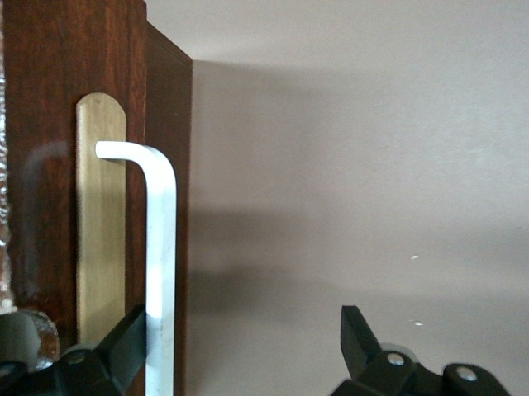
1. how far sideways is the white handle located at 162,271 from the tool tip
3.4 cm to the left
2. To aim at the white handle located at 162,271, must I shift up or down in what my camera sees?
up
